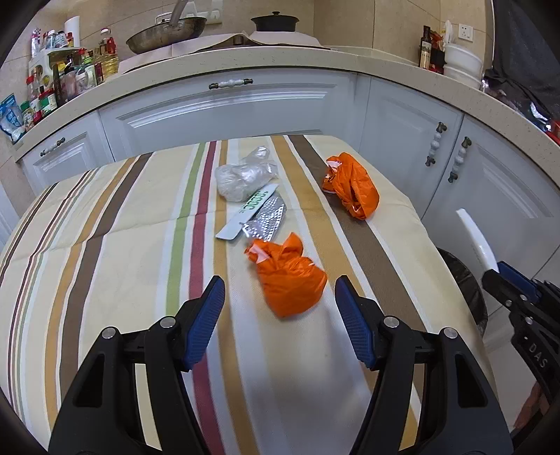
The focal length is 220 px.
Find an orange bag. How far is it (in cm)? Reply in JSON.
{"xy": [289, 279], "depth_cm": 12.6}
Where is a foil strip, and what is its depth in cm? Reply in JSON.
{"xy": [267, 221], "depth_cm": 19.0}
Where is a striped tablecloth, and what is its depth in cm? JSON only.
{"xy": [115, 245], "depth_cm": 18.3}
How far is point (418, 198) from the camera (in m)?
0.514
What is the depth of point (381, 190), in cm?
25.3
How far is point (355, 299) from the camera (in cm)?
9.1
